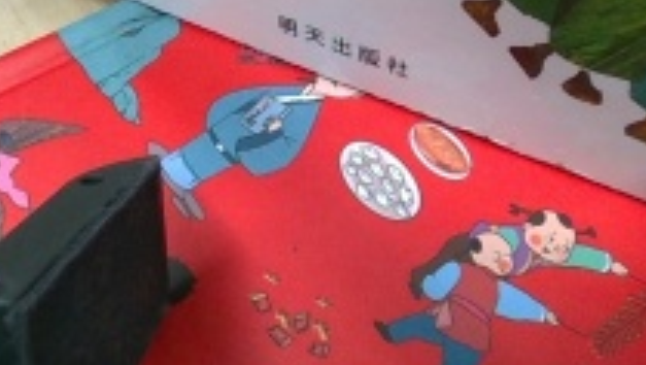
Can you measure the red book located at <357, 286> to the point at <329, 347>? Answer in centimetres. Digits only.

1.0

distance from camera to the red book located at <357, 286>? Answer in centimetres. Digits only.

10.3

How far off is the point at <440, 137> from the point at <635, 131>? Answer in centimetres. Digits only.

3.4

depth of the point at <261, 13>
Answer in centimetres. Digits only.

11.9

